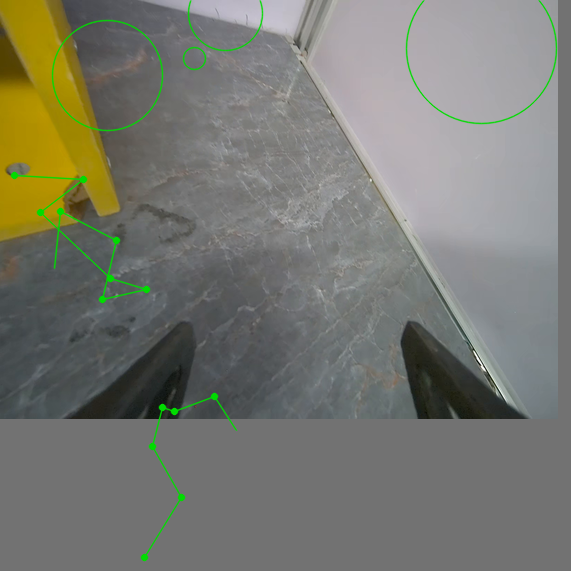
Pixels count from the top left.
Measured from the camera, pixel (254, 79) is 301 mm away.
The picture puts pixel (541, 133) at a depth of 170 mm.
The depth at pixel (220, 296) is 167 mm.
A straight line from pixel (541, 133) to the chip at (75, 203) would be 342 mm long.
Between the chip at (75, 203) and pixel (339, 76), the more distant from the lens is pixel (339, 76).
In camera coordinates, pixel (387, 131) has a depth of 297 mm.
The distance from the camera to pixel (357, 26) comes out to 335 mm.
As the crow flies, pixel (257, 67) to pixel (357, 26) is 165 mm.
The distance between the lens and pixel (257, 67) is 318 mm.
